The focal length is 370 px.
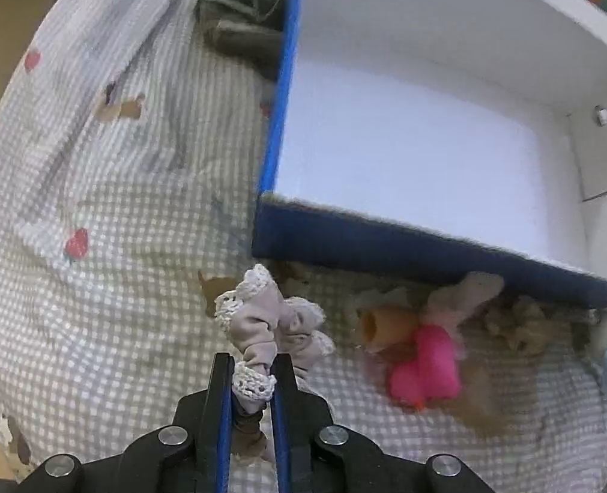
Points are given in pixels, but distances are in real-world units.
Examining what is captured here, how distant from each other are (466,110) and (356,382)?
261 mm

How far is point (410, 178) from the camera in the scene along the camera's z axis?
0.923 feet

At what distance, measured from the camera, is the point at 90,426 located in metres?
0.159

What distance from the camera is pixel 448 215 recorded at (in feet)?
0.913

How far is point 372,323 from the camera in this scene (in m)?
0.208

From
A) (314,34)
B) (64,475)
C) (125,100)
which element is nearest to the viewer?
(64,475)

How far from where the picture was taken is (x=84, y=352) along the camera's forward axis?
0.189 m

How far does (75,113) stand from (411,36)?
1.011 feet

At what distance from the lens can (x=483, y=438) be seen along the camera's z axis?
200mm

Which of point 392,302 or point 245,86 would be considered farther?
point 245,86

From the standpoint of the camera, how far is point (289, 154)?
27.1 cm

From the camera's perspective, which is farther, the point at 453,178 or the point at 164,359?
the point at 453,178

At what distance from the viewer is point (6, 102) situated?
24.3cm

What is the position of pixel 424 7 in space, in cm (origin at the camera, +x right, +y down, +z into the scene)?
(11.0, -20.3, 25.7)

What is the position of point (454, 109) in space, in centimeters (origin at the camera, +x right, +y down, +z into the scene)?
(14.2, -12.6, 30.7)

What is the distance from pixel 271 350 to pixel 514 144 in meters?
0.325

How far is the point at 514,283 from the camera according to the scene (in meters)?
0.205

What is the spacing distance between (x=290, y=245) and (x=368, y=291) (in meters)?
0.069

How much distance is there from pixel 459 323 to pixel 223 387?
20.0 cm

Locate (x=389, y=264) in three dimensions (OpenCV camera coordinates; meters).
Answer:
(0.049, 0.010, 0.205)

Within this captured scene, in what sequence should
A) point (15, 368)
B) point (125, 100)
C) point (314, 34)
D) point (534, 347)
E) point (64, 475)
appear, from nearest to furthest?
point (64, 475) → point (15, 368) → point (534, 347) → point (125, 100) → point (314, 34)

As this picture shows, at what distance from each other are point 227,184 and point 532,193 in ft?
0.905

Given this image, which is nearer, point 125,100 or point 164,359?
point 164,359
